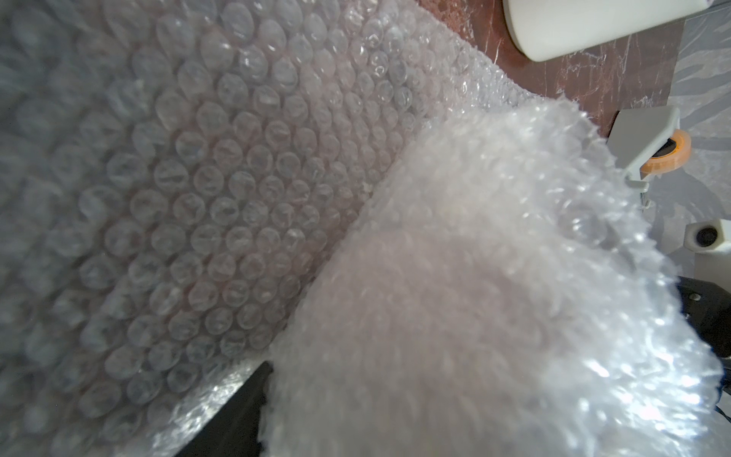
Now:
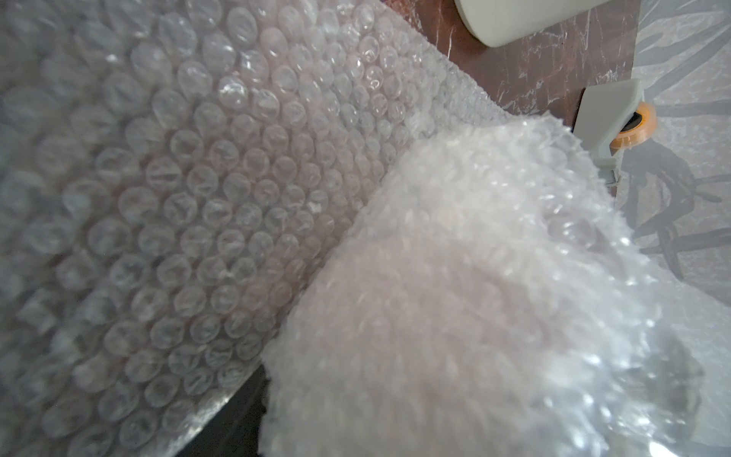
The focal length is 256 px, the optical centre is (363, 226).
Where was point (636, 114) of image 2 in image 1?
[670, 141]
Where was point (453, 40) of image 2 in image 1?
[500, 51]
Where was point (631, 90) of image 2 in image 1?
[667, 115]
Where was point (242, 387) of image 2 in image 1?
on the gripper
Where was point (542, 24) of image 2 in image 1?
[587, 43]
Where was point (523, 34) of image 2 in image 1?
[567, 50]
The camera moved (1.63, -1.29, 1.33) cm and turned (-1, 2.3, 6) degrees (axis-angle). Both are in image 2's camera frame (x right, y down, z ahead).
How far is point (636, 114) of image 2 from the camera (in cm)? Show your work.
Match in image 1: (670, 141)
Lens distortion: small
Without the rotation = (670, 141) rotated by (1, -2.3, -6) degrees = (638, 110)
Shift in y = 110 - 114 = -4 px, too small to triangulate
Estimated depth ≈ 28.0 cm
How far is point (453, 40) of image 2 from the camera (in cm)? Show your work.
Match in image 1: (500, 51)
Lens distortion: small, but non-square pixels can throw off triangulation
Estimated depth ≈ 15.6 cm
